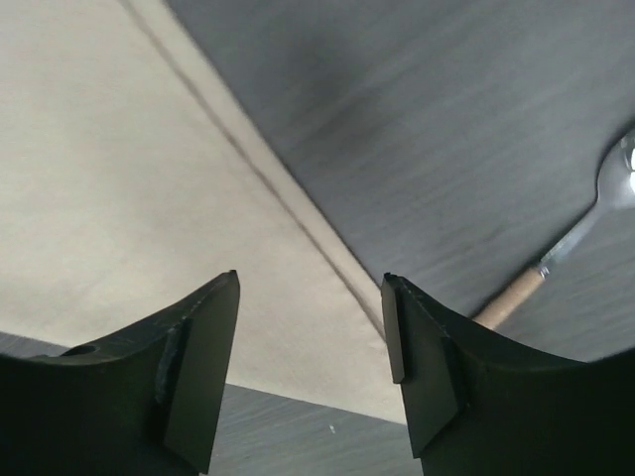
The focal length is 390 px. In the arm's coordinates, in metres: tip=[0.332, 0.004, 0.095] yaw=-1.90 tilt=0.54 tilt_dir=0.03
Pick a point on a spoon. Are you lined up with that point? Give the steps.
Spoon: at (616, 176)
Going straight down, the gripper lands at: (342, 220)
Error right in the image: about 0.133 m
Error up in the image: about 0.033 m
Image right, in the arm's axes = (cos(yaw), sin(yaw)) = (cos(-1.90), sin(-1.90)) = (-0.323, -0.946)
Image up, in the arm's axes = (-sin(yaw), cos(yaw)) = (0.946, -0.323)
Move = error right * image right + error up * image up = 0.133 * (-0.323, -0.946) + 0.033 * (0.946, -0.323) = (-0.012, -0.136) m
Goal = tip + move = (0.332, 0.004) + (-0.012, -0.136) = (0.320, -0.132) m
Distance to move = sqrt((-0.012)^2 + (-0.136)^2) = 0.137 m
Lined up (within 0.02 m)? 0.137 >= 0.02, so no
